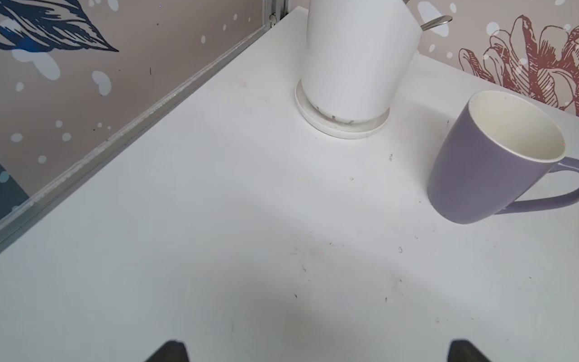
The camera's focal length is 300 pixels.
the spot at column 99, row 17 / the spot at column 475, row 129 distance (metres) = 0.349
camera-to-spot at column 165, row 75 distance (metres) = 0.404
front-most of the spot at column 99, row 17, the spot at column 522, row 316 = spot at column 522, row 316
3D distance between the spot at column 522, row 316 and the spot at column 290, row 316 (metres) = 0.197
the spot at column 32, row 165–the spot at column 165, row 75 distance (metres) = 0.168
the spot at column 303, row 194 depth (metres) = 0.295
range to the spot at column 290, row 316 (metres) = 0.227
